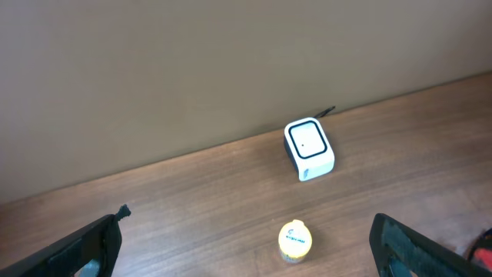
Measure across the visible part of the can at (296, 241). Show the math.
Actual span ≈ 5.7 cm
Edges: (278, 241), (311, 241)
Apparent span = 311 - 278 = 33 px
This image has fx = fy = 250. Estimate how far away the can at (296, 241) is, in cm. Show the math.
Distance = focal length · actual span / apparent span = 250 · 5.7 / 33 = 43.2 cm
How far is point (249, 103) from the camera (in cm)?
61.5
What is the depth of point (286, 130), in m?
0.588
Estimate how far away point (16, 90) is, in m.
0.433
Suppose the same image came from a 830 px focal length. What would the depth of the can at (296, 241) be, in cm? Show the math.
Distance = focal length · actual span / apparent span = 830 · 5.7 / 33 = 143.4 cm
